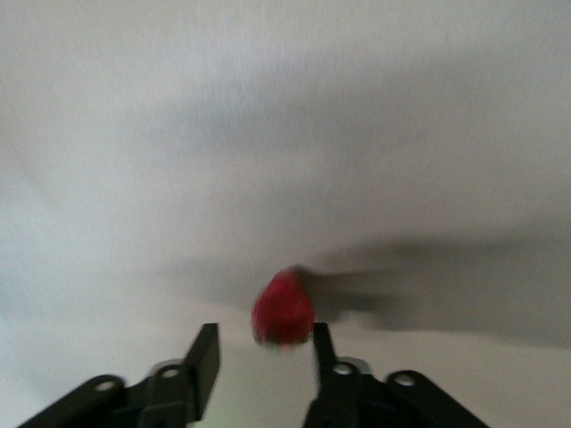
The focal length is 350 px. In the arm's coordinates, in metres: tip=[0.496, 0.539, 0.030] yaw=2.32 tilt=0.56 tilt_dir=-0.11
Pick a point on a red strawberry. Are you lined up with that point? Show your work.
Red strawberry: pixel (282, 311)
Spot straight below the gripper: (265, 340)
Gap right in the image ≈ 0.007 m
Gap up in the image ≈ 0.018 m
Image right, in the arm's axes = (cos(yaw), sin(yaw)) = (cos(2.32), sin(2.32)) = (-0.681, 0.732)
Image up, in the arm's axes = (-sin(yaw), cos(yaw)) = (-0.732, -0.681)
Move = gap right × image right + gap up × image up = 0.007 × (-0.681, 0.732) + 0.018 × (-0.732, -0.681) = (-0.018, -0.007) m
Goal = tip + move = (0.496, 0.539) + (-0.018, -0.007) = (0.478, 0.532) m
Length of the move = √((-0.018)² + (-0.007)²) = 0.019 m
Lined up (within 0.02 m)? 0.019 < 0.02, so yes
